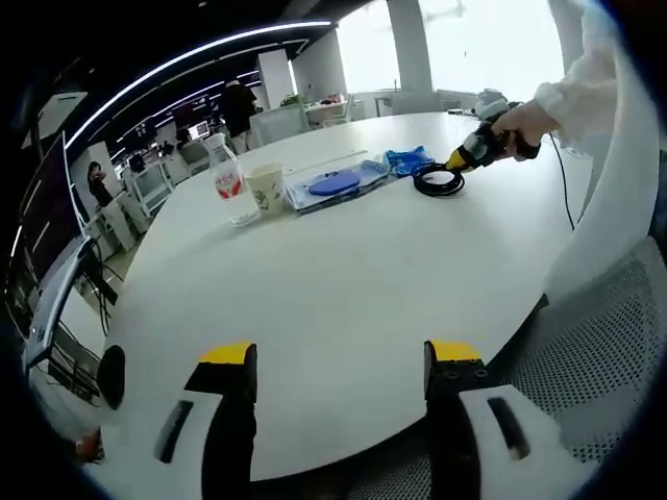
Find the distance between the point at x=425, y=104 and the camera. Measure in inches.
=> 91.4 in.
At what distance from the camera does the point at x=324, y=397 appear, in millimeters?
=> 152 mm.
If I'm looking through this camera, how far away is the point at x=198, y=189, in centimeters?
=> 67.7 cm.
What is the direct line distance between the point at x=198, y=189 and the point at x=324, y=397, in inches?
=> 31.9 in.
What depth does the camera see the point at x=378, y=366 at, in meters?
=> 0.168 m.
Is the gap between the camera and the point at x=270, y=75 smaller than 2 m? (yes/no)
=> No.
